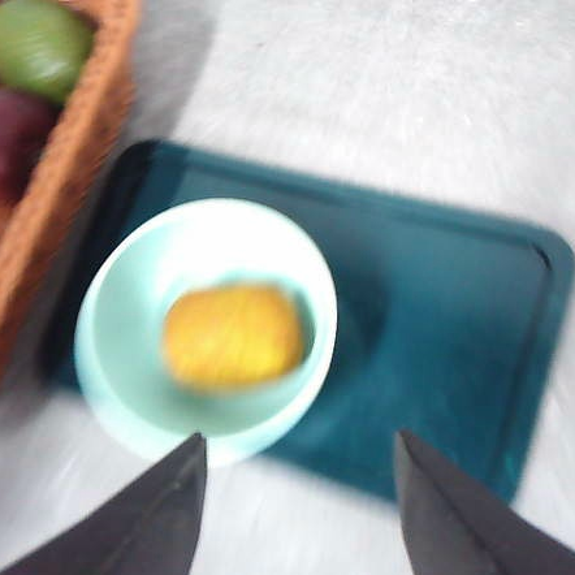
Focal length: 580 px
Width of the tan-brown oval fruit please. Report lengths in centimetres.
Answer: 6.8
